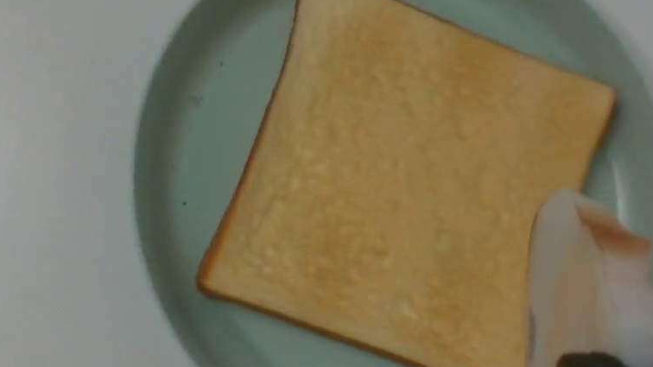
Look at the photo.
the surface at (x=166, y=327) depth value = 249 mm
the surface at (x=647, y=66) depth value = 314 mm
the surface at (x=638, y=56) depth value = 314 mm
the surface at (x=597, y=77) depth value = 296 mm
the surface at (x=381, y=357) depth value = 258 mm
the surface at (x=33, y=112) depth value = 256 mm
